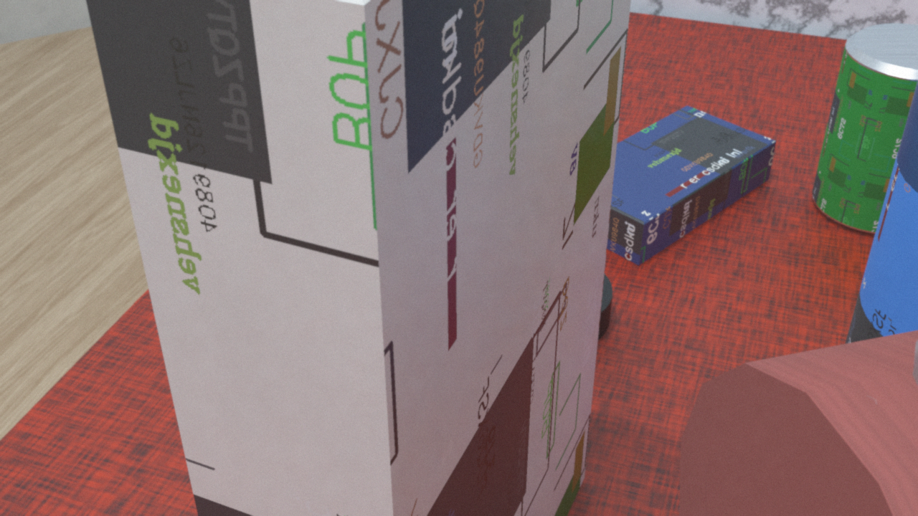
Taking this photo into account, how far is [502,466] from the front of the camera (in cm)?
33.3

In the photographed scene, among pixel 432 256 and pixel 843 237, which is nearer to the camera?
pixel 432 256

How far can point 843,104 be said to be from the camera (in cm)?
61.5

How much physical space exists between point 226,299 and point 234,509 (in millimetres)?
72

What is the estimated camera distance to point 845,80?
61.1 cm

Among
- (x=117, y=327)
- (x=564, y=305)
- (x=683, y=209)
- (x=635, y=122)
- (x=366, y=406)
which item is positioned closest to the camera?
(x=366, y=406)

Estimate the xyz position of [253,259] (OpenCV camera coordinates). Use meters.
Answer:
(-0.043, 0.000, 0.218)

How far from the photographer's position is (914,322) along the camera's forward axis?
40.6cm

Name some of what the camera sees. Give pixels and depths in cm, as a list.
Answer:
- box [680,179]: 63.7 cm

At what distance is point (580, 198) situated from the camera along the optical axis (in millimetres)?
347

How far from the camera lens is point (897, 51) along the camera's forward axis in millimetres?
597

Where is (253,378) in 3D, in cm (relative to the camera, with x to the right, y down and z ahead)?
(-4.7, 2.8, 24.0)

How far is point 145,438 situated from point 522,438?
0.757 feet

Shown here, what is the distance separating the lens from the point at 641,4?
3.063 feet

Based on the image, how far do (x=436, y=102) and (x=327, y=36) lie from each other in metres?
0.04

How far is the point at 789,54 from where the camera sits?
2.805ft

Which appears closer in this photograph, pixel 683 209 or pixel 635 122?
pixel 683 209

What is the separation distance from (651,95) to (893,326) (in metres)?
0.41
